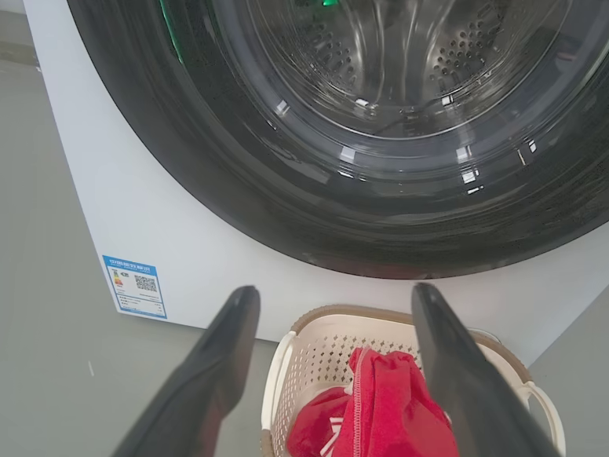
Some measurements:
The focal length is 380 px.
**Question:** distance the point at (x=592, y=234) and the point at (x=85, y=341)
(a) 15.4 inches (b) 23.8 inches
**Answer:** b

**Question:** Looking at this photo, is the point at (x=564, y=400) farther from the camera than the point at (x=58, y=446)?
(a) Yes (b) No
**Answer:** a

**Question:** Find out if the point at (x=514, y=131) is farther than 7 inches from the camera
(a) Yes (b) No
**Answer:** a

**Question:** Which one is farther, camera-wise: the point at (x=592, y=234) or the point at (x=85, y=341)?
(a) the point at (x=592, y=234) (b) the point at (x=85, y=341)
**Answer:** b

